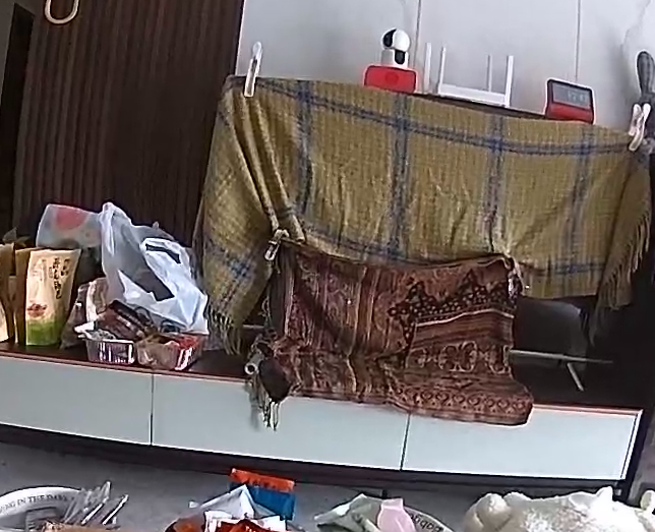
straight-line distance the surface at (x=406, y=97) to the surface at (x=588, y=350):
0.9 meters.
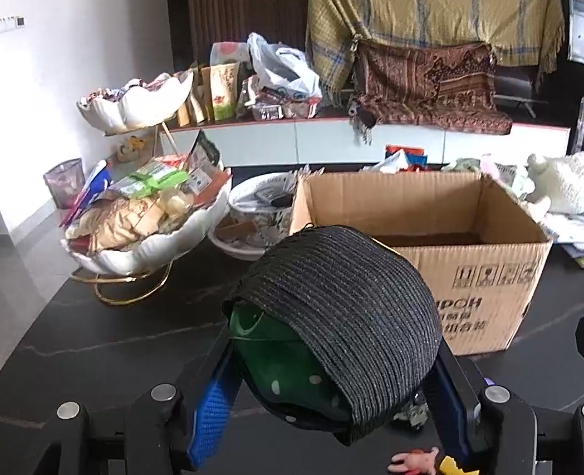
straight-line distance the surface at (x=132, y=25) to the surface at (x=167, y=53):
0.8 meters.
